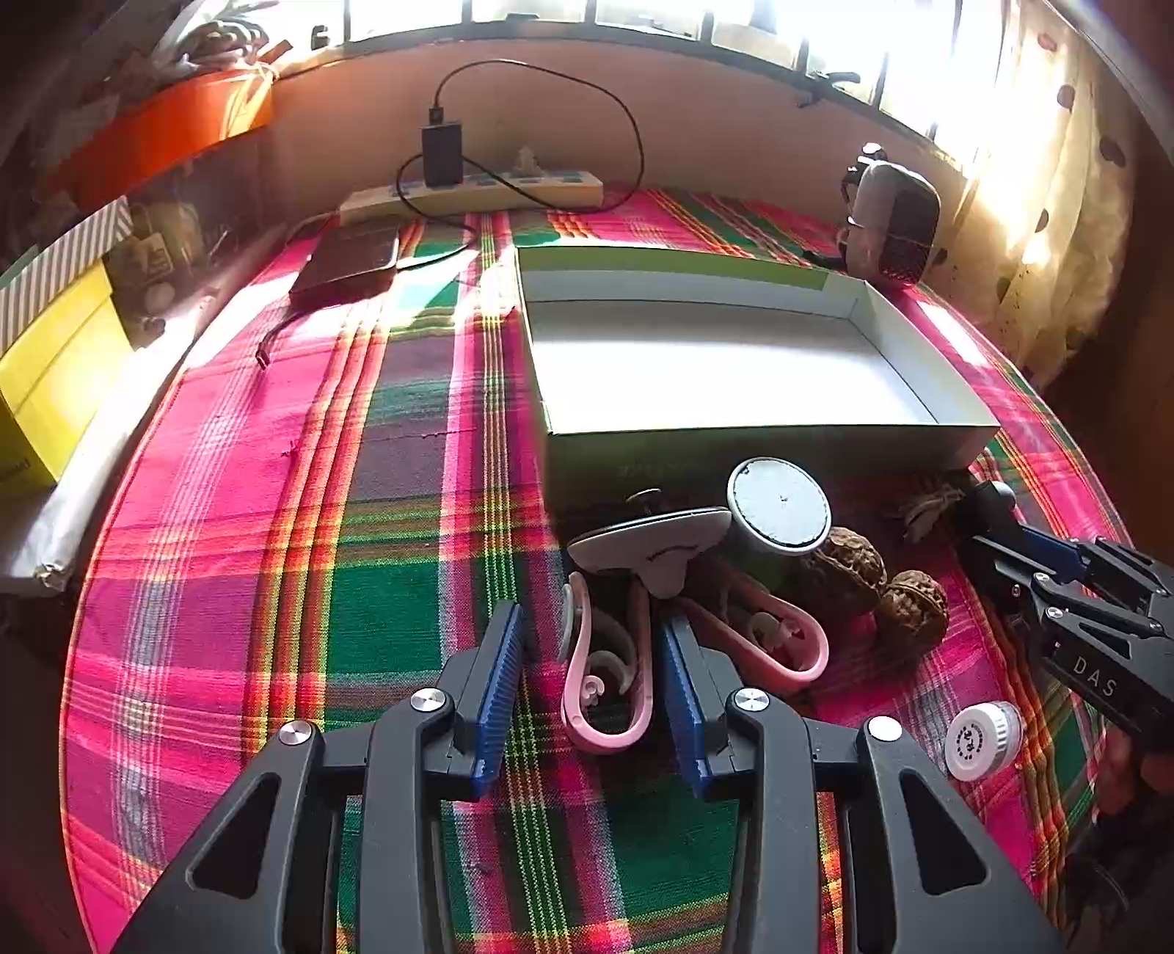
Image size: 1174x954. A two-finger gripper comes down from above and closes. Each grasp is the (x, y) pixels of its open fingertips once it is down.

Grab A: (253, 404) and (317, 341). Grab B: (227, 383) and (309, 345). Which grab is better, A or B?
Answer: B

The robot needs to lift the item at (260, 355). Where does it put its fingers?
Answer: [[244, 377], [289, 355]]

